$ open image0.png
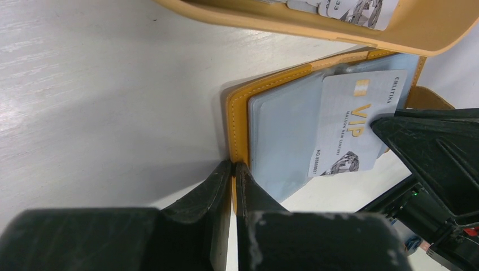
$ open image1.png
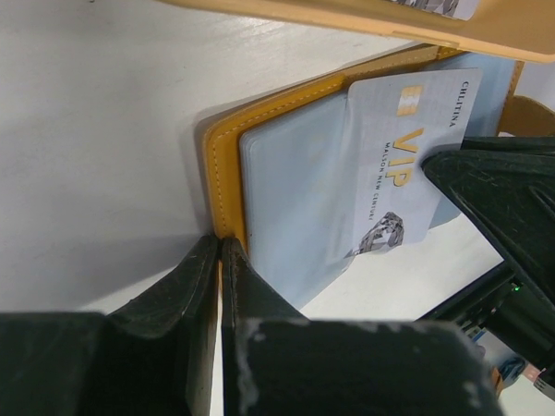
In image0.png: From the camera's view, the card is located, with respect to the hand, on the right.
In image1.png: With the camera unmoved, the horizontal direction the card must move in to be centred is left.
